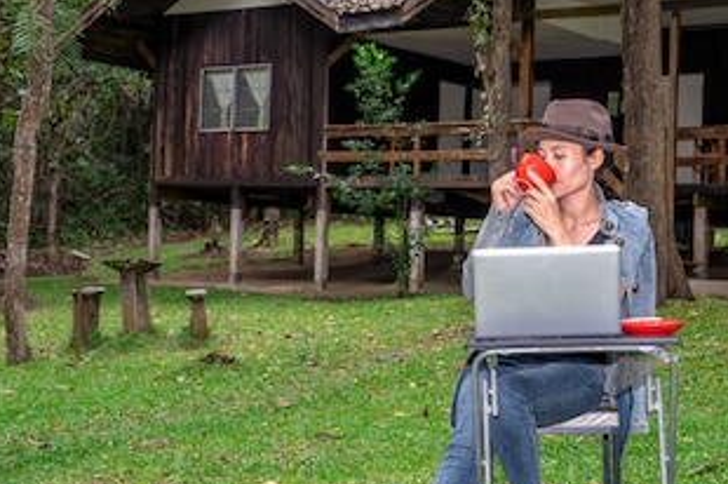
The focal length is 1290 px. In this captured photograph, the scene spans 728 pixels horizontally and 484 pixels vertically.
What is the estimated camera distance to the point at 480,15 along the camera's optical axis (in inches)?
592

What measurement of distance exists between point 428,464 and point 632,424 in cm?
251

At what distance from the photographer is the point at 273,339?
1266cm

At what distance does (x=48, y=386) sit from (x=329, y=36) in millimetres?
10189

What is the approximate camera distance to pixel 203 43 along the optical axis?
2042cm

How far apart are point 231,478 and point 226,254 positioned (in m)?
18.5

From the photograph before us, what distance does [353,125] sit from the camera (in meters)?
18.6

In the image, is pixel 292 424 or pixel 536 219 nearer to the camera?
pixel 536 219

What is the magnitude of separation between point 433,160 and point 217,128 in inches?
173

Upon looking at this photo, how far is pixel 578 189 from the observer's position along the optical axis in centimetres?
437

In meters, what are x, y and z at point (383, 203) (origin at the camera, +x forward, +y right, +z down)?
(17.42, 0.27, -0.52)

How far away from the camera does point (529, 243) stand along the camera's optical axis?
442 cm

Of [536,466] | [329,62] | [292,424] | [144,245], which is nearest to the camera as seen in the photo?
[536,466]

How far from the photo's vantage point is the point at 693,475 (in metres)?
6.05

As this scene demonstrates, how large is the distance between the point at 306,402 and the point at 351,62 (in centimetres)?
1129

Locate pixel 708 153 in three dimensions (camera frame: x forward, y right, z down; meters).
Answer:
(16.96, 4.57, -1.17)

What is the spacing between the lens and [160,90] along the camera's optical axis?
20914 millimetres

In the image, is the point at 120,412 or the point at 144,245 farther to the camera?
the point at 144,245

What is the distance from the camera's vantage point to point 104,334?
1271 cm

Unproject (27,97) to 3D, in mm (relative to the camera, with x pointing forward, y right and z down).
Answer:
(10878, -2814, -1209)

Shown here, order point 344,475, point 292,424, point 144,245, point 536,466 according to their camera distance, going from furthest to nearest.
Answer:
point 144,245 → point 292,424 → point 344,475 → point 536,466

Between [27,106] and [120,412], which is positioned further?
[27,106]

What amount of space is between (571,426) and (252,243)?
932 inches
